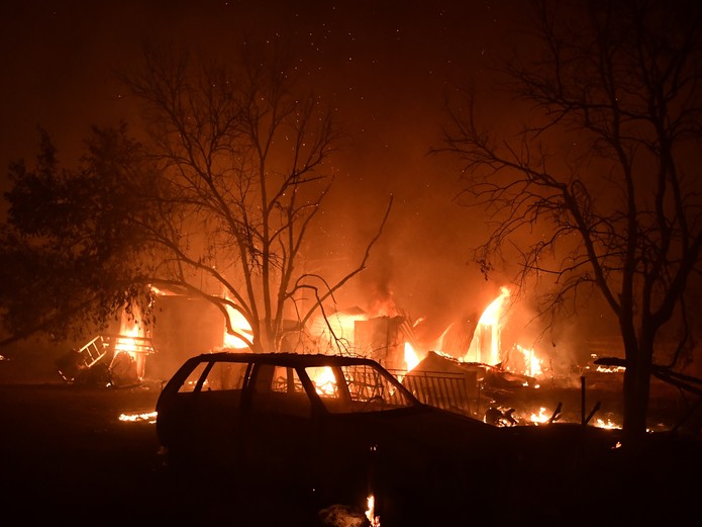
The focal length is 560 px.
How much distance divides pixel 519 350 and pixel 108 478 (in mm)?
19683

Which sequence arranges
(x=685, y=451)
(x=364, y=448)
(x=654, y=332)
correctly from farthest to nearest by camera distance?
(x=654, y=332) → (x=685, y=451) → (x=364, y=448)

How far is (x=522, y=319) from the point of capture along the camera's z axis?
26.3 metres

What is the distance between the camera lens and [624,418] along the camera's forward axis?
9418mm

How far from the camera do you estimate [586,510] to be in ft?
20.2

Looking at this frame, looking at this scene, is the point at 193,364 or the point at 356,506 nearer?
the point at 356,506

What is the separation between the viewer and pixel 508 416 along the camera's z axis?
11.6 metres

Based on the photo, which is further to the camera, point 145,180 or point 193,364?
point 145,180

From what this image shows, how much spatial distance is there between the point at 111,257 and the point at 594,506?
38.4 ft

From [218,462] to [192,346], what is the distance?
16253mm

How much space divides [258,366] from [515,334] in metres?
21.3

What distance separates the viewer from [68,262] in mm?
13799

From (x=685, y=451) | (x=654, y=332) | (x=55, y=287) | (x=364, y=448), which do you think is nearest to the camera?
(x=364, y=448)

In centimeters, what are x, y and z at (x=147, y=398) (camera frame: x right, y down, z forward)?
(-576, 383, 1624)

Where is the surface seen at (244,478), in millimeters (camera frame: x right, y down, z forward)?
(-1204, 2456, 6444)

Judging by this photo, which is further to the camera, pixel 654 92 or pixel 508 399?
pixel 508 399

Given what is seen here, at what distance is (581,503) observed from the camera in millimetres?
6254

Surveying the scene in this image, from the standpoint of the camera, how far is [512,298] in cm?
2240

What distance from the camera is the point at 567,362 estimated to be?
2581 cm

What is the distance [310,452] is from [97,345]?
18.9 m

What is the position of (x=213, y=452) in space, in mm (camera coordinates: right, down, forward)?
(-1636, 2260, 6776)

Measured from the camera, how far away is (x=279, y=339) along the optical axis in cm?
1537

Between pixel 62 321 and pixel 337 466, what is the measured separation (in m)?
10.5
